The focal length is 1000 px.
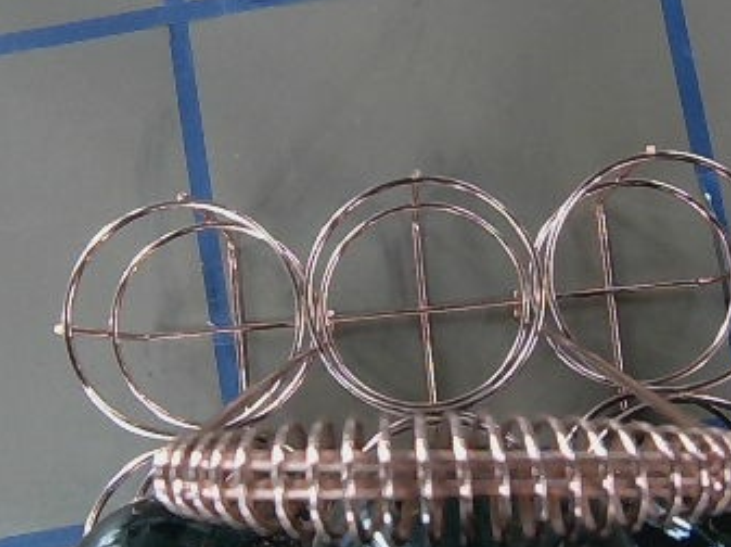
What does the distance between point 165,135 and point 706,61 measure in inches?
10.27

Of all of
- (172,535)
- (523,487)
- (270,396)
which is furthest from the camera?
(270,396)

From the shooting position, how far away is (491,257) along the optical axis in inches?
18.50

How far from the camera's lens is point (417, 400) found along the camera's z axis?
46.8 cm

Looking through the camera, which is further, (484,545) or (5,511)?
(5,511)

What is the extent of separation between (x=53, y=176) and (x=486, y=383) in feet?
0.75

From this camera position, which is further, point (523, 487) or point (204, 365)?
point (204, 365)

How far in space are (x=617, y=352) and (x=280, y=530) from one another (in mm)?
331

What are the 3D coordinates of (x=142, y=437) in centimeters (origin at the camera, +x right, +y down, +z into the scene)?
(-10.4, 7.7, 47.8)

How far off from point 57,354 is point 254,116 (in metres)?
0.15

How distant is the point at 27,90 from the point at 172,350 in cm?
14.5

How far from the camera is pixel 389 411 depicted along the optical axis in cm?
46.4

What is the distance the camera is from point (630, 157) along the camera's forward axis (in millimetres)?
462

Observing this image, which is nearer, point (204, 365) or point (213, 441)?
point (213, 441)

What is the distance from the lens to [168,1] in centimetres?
49.2

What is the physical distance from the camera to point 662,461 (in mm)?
150

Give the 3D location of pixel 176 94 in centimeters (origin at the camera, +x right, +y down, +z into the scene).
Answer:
(-9.1, -8.6, 48.9)

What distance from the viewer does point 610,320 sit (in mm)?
461

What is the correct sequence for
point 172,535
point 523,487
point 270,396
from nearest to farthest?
point 523,487 → point 172,535 → point 270,396

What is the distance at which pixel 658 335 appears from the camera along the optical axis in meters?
0.46

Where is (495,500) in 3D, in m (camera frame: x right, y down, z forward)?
(0.019, 0.034, 0.149)

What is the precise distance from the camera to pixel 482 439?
6.08 inches

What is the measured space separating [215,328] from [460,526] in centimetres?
33.5
